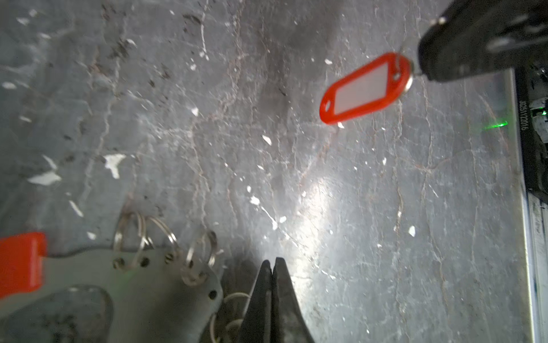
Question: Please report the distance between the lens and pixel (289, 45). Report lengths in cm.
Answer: 14.5 cm

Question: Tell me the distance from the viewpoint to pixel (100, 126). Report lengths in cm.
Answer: 9.4 cm

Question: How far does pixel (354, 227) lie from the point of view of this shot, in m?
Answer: 0.134 m

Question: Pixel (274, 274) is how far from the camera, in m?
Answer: 0.081 m

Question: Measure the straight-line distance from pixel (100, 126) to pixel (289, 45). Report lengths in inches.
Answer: 5.0 in

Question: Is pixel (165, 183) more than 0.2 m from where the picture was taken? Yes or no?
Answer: no

